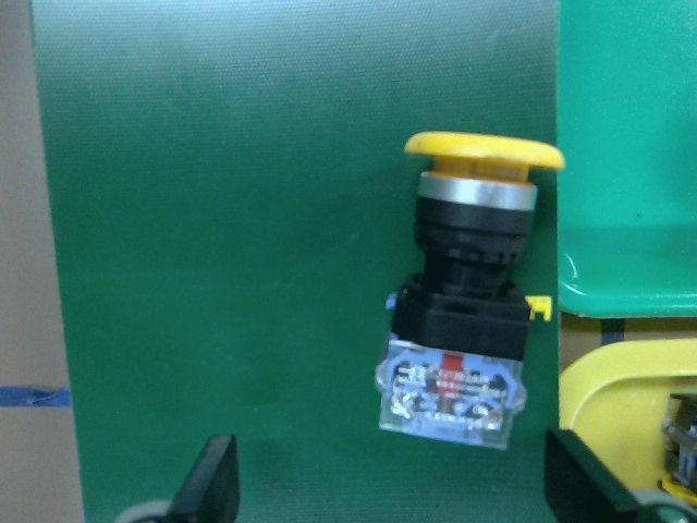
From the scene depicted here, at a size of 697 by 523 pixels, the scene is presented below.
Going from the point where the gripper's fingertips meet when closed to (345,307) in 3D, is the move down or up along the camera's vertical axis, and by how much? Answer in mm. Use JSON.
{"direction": "up", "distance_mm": 44}

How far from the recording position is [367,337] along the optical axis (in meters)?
0.15

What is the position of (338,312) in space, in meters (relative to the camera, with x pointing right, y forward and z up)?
(-0.004, 0.152, -0.015)

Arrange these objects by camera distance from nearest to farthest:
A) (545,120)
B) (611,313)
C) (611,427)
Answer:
1. (545,120)
2. (611,313)
3. (611,427)

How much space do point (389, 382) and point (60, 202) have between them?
0.365 ft

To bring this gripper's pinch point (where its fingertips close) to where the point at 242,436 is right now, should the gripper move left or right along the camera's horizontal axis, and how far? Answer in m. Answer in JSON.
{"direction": "left", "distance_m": 0.045}

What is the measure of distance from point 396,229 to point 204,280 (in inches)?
2.36

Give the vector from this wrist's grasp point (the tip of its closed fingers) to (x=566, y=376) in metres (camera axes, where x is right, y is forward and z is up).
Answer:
(0.069, 0.029, 0.015)

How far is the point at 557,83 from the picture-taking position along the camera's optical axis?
0.14 m

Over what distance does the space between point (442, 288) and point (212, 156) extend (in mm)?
77

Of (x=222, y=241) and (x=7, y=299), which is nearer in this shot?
(x=222, y=241)

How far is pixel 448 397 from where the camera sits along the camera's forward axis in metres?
0.13

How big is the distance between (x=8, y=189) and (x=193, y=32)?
0.14m

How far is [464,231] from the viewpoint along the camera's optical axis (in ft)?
0.40

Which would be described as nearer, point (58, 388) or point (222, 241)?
point (222, 241)

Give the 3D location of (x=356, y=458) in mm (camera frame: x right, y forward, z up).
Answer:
(2, 157, -61)

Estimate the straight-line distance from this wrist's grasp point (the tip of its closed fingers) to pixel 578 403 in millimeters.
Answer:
80

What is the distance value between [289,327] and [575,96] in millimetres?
150

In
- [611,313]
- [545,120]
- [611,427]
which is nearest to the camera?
[545,120]

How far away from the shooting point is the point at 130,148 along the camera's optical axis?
15.0 centimetres

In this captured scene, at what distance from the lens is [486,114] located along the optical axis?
0.472 ft

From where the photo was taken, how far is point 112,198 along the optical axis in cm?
15.2

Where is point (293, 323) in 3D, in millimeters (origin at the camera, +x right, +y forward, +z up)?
(-17, 153, -19)

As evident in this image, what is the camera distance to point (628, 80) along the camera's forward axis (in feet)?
0.67

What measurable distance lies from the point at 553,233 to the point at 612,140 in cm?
9.1

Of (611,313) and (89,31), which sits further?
(611,313)

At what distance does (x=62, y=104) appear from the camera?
0.15m
